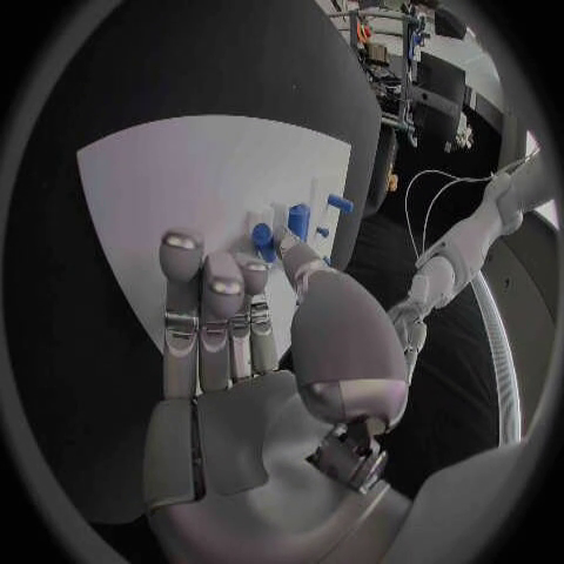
closer to camera: the point at x=153, y=193 or the point at x=254, y=163?
Answer: the point at x=153, y=193
closer to camera: the point at x=199, y=223 or the point at x=149, y=154?
Answer: the point at x=149, y=154
closer to camera: the point at x=290, y=120 or the point at x=152, y=281?
Answer: the point at x=152, y=281
Give me the depth of the point at x=149, y=155.
Answer: 6.3 cm
So how far is the point at x=290, y=120 from the point at x=149, y=154?
Answer: 13.9 cm
How far from the point at x=152, y=281 is the point at x=199, y=223?
Answer: 4.8 cm
